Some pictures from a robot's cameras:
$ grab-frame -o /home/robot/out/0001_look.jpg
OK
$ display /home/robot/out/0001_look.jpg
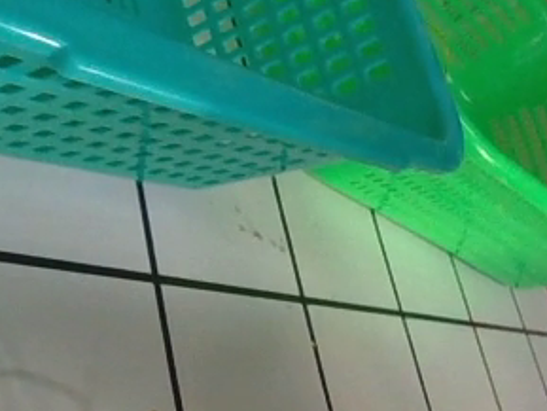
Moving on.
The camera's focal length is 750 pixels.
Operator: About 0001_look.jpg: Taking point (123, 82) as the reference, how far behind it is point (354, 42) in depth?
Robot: 17.0 cm
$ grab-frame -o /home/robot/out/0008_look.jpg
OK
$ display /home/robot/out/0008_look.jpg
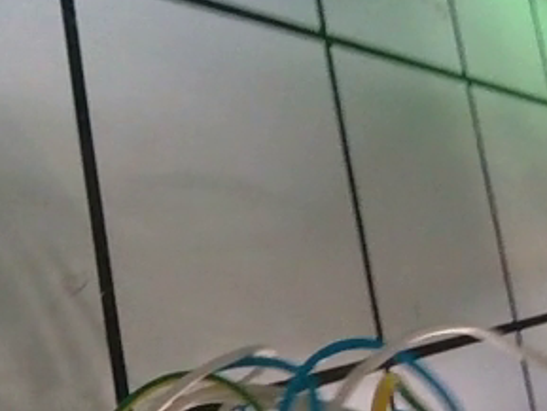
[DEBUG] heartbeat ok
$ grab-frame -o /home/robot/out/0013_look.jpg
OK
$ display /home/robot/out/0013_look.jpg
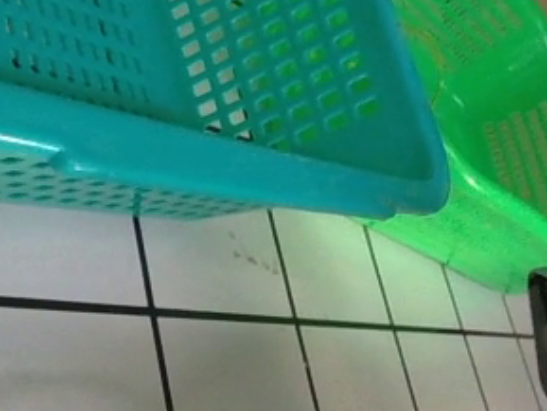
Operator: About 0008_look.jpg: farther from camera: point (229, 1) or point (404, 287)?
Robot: Point (404, 287)
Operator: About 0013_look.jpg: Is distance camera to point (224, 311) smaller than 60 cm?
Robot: Yes
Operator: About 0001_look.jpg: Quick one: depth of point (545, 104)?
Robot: 67.6 cm
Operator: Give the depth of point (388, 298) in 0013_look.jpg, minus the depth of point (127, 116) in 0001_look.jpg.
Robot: 25.4 cm
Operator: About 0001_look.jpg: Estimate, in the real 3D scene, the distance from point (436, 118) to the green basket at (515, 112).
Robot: 42.5 cm
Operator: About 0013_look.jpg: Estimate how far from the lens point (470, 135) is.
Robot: 69.3 cm
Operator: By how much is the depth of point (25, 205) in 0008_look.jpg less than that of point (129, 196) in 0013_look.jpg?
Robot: 11.8 cm
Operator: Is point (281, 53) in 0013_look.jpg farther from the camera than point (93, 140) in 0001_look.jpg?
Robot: Yes
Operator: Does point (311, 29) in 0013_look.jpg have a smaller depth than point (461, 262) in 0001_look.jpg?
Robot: Yes
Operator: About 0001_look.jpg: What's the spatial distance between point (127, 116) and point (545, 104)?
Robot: 54.2 cm
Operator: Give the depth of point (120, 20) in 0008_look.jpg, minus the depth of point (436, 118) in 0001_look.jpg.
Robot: -12.2 cm
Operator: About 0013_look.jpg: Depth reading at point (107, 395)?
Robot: 26.0 cm
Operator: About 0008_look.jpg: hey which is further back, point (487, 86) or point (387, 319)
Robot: Point (487, 86)
